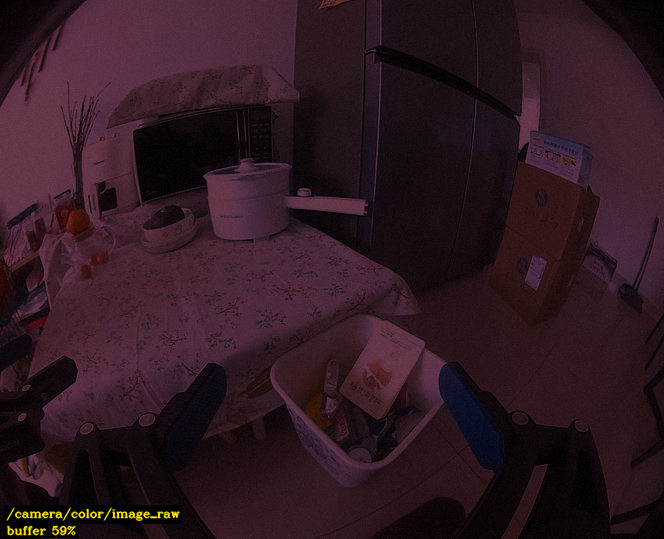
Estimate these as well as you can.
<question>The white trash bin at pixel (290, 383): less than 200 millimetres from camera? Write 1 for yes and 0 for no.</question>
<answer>0</answer>
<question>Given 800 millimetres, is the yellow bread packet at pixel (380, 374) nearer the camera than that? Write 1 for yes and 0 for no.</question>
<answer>1</answer>
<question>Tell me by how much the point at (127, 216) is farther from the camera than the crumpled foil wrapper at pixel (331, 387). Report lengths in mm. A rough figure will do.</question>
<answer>181 millimetres</answer>
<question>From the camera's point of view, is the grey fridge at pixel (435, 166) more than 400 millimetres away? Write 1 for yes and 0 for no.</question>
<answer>1</answer>
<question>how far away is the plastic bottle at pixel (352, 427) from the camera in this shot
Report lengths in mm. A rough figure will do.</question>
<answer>339 millimetres</answer>
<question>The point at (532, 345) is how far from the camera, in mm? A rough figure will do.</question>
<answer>734 millimetres</answer>
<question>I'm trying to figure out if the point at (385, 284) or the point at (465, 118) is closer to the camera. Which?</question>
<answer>the point at (385, 284)</answer>
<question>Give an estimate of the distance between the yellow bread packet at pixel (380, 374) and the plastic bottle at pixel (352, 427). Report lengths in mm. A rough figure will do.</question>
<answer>103 millimetres</answer>
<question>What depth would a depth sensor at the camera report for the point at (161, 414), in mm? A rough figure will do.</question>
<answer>67 millimetres</answer>
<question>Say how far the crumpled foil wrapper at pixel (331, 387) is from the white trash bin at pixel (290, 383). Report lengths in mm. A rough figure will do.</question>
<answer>73 millimetres</answer>
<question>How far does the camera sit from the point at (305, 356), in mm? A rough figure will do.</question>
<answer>409 millimetres</answer>
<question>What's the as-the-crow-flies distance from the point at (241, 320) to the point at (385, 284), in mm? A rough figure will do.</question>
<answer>262 millimetres</answer>
